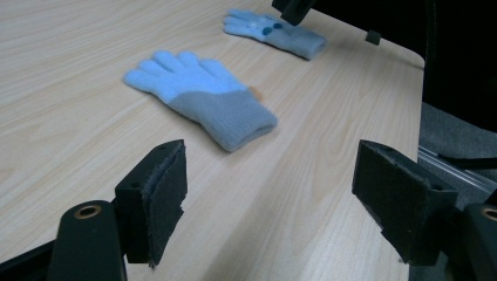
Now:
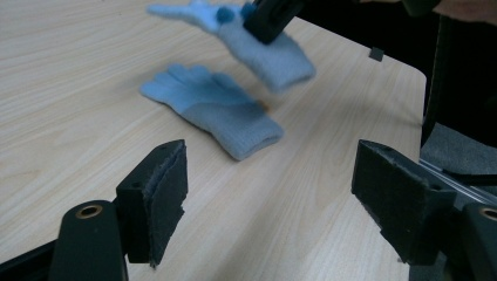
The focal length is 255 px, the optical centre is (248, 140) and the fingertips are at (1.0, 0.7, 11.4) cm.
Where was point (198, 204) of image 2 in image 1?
[188, 199]
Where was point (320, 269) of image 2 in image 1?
[317, 265]
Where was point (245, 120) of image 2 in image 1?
[236, 109]
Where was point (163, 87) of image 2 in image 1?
[149, 75]
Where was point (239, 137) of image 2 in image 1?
[230, 127]
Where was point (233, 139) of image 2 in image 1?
[224, 130]
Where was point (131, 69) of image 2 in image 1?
[115, 57]
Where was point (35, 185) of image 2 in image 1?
[9, 185]
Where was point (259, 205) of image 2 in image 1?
[252, 199]
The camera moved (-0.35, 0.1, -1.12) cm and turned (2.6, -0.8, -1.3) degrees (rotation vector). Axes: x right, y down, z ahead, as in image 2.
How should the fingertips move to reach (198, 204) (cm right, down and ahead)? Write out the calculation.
In image 1: (188, 199)
Lens distortion: small
Corrected for the turn = (188, 199) rotated by (-2.6, 0.8, 1.3) degrees = (190, 210)
Shift in x = 190 − 198 = -8 px, too small to triangulate
Depth by eye ≈ 17.0 cm
Right of the camera = (x − centre x) × depth ÷ focal length = (198 − 248) × 17.0 ÷ 255 = -3.3 cm
Down from the camera = (y − centre y) × depth ÷ focal length = (204 − 140) × 17.0 ÷ 255 = 4.3 cm
Offset = (right, down, depth) − fingertips = (-3.3, 4.3, 17.0) − (1.0, 0.7, 11.4) = (-4.3, 3.6, 5.6) cm
Would the fingertips close on that exact spot? no
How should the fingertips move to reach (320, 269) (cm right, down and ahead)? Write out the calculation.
In image 1: (317, 265)
Lens distortion: small, but the point shifts too little to triangulate reliably
Depth by eye ≈ 15.6 cm
Right of the camera = (x − centre x) × depth ÷ focal length = (320 − 248) × 15.6 ÷ 255 = 4.4 cm
Down from the camera = (y − centre y) × depth ÷ focal length = (269 − 140) × 15.6 ÷ 255 = 7.9 cm
Offset = (right, down, depth) − fingertips = (4.4, 7.9, 15.6) − (1.0, 0.7, 11.4) = (3.4, 7.2, 4.2) cm
Would the fingertips close on that exact spot? no
